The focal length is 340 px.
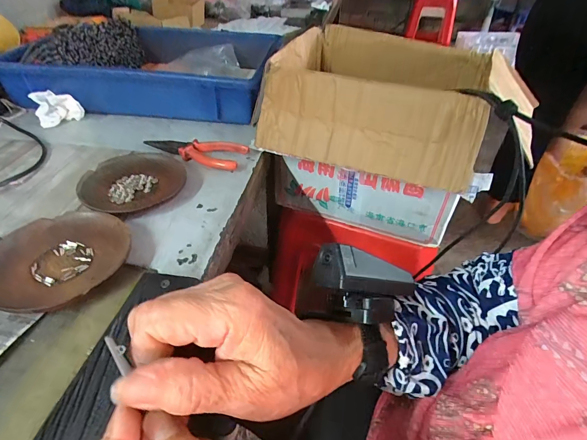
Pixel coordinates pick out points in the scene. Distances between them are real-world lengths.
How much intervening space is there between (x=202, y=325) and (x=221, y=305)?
0.038 ft

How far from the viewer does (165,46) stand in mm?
732

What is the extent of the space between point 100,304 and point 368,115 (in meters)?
0.345

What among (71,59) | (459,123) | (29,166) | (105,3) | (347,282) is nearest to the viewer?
(347,282)

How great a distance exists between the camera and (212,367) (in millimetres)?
150

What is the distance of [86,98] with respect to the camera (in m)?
0.538

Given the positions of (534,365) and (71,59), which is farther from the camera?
(71,59)

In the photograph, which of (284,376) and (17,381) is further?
(17,381)

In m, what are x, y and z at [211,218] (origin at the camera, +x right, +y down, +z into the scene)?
(-0.088, -0.001, 0.367)

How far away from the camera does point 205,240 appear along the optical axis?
0.342 meters

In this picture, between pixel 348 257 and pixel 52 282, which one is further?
pixel 52 282

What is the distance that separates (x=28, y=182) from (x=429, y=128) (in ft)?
1.574

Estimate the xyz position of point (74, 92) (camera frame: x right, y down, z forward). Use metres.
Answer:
(-0.340, -0.198, 0.529)

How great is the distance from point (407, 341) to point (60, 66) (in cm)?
60.4

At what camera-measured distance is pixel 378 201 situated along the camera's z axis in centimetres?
51.2

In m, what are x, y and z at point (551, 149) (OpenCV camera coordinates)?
(0.906, -0.247, 1.196)

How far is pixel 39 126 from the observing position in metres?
0.509

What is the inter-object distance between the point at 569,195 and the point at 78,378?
150.3 centimetres

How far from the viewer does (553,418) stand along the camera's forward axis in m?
0.160

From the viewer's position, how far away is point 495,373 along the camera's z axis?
0.195 metres

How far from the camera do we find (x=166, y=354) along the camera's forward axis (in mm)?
148

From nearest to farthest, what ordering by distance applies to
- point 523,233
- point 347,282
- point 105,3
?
point 347,282, point 105,3, point 523,233

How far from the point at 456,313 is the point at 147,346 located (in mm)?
228
